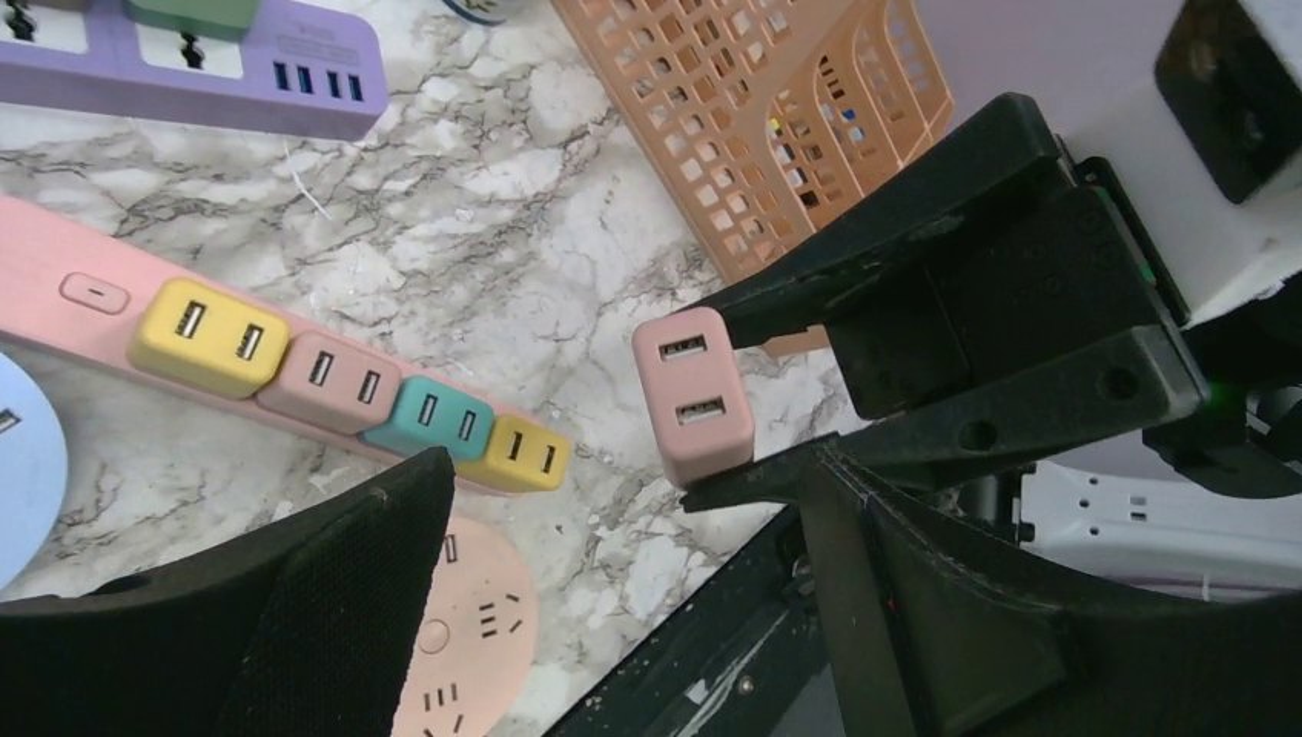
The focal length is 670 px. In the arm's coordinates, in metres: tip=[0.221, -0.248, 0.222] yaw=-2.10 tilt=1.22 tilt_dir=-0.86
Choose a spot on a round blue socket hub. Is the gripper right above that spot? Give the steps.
Round blue socket hub: pixel (34, 449)
Where the gripper would land: (323, 491)
Offset right in the picture ~ -0.098 m
Offset up in the picture ~ 0.010 m
Picture right, in the arm's axes = (cos(yaw), sin(yaw)) = (cos(-2.10), sin(-2.10)) = (-0.505, -0.863)
Picture up, in the arm's axes = (-sin(yaw), cos(yaw)) = (0.863, -0.505)
Move = offset right * picture right + offset up * picture up = -0.098 * (-0.505, -0.863) + 0.010 * (0.863, -0.505) = (0.058, 0.080) m
New position = tip + move = (0.221, -0.248) + (0.058, 0.080) = (0.279, -0.168) m
Length of the move = sqrt(0.058**2 + 0.080**2) = 0.099 m
Lined up (within 0.02 m)? 0.099 >= 0.02, so no
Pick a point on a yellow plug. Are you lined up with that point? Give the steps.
Yellow plug: pixel (209, 344)
Where the gripper would land: (323, 491)
Offset right in the picture ~ -0.061 m
Offset up in the picture ~ 0.043 m
Picture right, in the arm's axes = (cos(yaw), sin(yaw)) = (cos(-2.10), sin(-2.10)) = (-0.505, -0.863)
Picture up, in the arm's axes = (-sin(yaw), cos(yaw)) = (0.863, -0.505)
Move = offset right * picture right + offset up * picture up = -0.061 * (-0.505, -0.863) + 0.043 * (0.863, -0.505) = (0.068, 0.031) m
New position = tip + move = (0.221, -0.248) + (0.068, 0.031) = (0.289, -0.217) m
Length of the move = sqrt(0.068**2 + 0.031**2) = 0.075 m
Lined up (within 0.02 m)? 0.075 >= 0.02, so no
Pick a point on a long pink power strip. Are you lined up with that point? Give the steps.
Long pink power strip: pixel (83, 280)
Where the gripper would land: (323, 491)
Offset right in the picture ~ -0.095 m
Offset up in the picture ~ 0.069 m
Picture right, in the arm's axes = (cos(yaw), sin(yaw)) = (cos(-2.10), sin(-2.10)) = (-0.505, -0.863)
Picture up, in the arm's axes = (-sin(yaw), cos(yaw)) = (0.863, -0.505)
Move = offset right * picture right + offset up * picture up = -0.095 * (-0.505, -0.863) + 0.069 * (0.863, -0.505) = (0.108, 0.047) m
New position = tip + move = (0.221, -0.248) + (0.108, 0.047) = (0.329, -0.201) m
Length of the move = sqrt(0.108**2 + 0.047**2) = 0.118 m
Lined up (within 0.02 m)? 0.118 >= 0.02, so no
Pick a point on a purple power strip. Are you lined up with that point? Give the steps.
Purple power strip: pixel (300, 88)
Where the gripper would land: (323, 491)
Offset right in the picture ~ -0.036 m
Offset up in the picture ~ 0.173 m
Picture right, in the arm's axes = (cos(yaw), sin(yaw)) = (cos(-2.10), sin(-2.10)) = (-0.505, -0.863)
Picture up, in the arm's axes = (-sin(yaw), cos(yaw)) = (0.863, -0.505)
Move = offset right * picture right + offset up * picture up = -0.036 * (-0.505, -0.863) + 0.173 * (0.863, -0.505) = (0.167, -0.056) m
New position = tip + move = (0.221, -0.248) + (0.167, -0.056) = (0.388, -0.304) m
Length of the move = sqrt(0.167**2 + (-0.056)**2) = 0.176 m
Lined up (within 0.02 m)? 0.176 >= 0.02, so no
